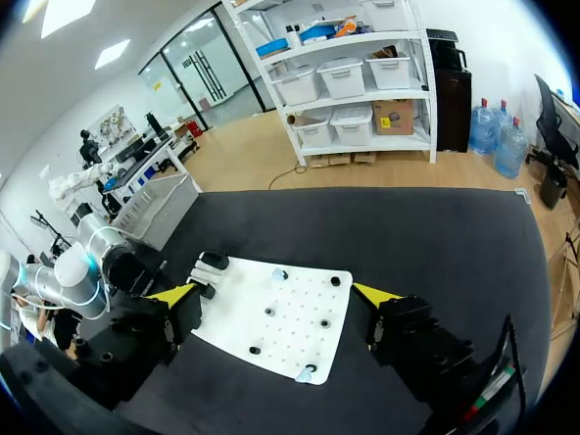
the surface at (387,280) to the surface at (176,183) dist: 64.3cm
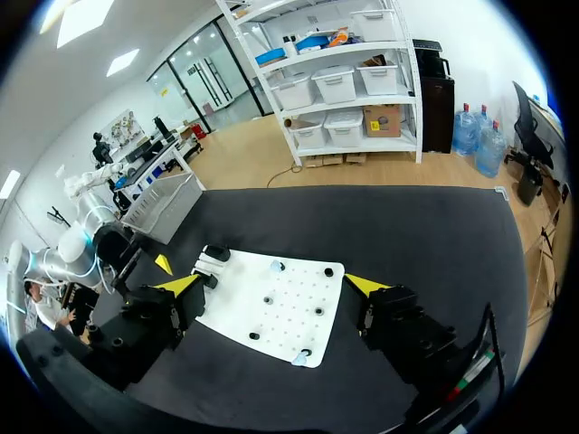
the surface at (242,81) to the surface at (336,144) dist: 283.0cm
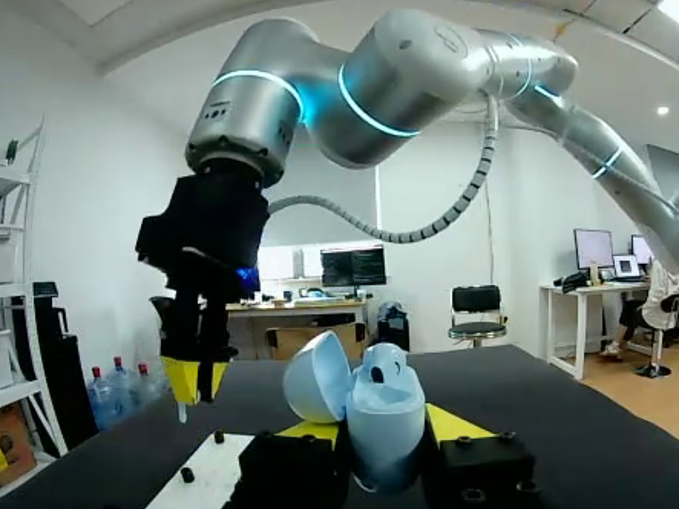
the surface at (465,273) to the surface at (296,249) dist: 155.4cm
